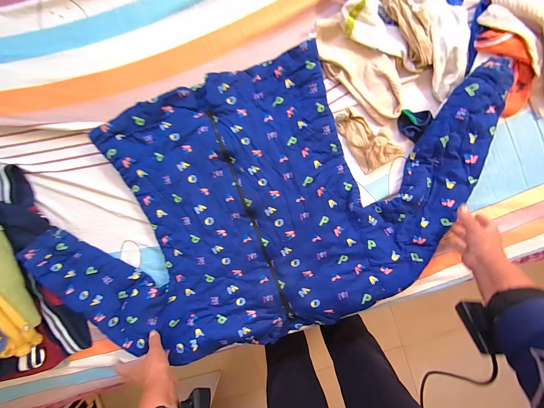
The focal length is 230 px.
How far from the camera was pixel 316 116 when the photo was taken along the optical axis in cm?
42.8

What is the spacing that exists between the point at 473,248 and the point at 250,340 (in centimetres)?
44.4

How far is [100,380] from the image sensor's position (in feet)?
1.848

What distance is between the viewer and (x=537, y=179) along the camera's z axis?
45.5 cm

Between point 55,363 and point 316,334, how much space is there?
67.7cm

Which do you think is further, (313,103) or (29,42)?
(29,42)

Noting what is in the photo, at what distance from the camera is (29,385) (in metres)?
0.527

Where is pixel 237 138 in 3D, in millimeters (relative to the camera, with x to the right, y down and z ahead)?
(-67, -127, 442)

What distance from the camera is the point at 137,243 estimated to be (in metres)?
0.497

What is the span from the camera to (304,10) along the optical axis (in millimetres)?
431

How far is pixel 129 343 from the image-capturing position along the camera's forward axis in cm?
45.2

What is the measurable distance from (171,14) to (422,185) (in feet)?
1.917

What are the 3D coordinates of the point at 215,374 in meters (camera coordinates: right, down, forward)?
(-0.216, 0.657, 0.880)

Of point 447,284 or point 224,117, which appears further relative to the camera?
point 447,284

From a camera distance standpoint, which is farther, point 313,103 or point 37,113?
point 37,113

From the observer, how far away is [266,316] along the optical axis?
18.41 inches

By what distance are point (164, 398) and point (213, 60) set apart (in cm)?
58.1

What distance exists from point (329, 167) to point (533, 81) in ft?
1.282

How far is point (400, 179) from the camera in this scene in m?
0.464

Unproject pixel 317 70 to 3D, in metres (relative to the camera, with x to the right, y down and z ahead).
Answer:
(0.081, -0.240, 0.409)

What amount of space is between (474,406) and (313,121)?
917 mm
